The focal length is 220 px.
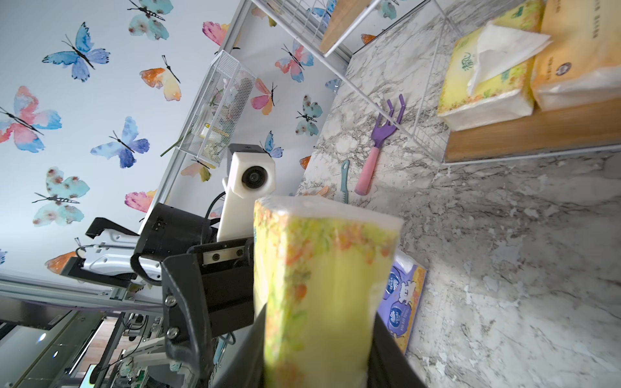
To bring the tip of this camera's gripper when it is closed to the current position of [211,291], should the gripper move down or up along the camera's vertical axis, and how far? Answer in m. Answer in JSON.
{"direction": "down", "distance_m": 0.019}

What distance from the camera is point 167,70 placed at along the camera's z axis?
649 mm

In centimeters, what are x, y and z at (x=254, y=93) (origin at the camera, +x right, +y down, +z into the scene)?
(-20.1, -32.4, 75.9)

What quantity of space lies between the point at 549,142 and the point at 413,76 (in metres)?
0.307

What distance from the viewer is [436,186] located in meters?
0.333

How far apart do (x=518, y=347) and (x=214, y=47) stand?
2.944 ft

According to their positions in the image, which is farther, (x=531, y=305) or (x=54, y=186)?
(x=54, y=186)

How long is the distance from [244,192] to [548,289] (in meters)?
0.284

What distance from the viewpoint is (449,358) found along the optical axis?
245 millimetres

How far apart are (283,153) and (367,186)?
1.481ft

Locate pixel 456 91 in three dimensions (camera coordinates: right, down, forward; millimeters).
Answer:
(190, -124, 284)

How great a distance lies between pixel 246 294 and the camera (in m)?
0.176

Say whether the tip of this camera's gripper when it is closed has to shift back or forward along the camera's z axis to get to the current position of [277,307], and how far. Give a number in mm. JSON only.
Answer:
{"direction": "back", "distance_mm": 29}

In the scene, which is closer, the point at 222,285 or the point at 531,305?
the point at 222,285

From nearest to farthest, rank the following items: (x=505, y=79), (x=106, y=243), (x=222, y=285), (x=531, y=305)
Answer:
(x=222, y=285) < (x=531, y=305) < (x=505, y=79) < (x=106, y=243)

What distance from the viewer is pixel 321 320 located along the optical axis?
0.067 meters

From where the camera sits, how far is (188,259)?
141 mm

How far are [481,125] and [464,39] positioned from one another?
11.9cm

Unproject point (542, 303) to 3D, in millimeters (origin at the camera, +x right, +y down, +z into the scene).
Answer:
(214, 96, 200)

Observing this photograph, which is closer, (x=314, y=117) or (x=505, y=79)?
(x=505, y=79)

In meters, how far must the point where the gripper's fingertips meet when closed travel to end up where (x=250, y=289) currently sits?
0.099

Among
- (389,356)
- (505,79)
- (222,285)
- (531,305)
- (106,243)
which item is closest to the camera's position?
(389,356)

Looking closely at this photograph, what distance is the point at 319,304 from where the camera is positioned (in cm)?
6.6

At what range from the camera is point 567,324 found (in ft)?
0.606

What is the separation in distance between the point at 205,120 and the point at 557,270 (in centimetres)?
65.5

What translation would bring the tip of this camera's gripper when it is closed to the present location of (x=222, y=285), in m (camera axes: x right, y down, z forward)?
(-0.070, 0.015, 0.072)

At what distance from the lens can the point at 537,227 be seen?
0.727 feet
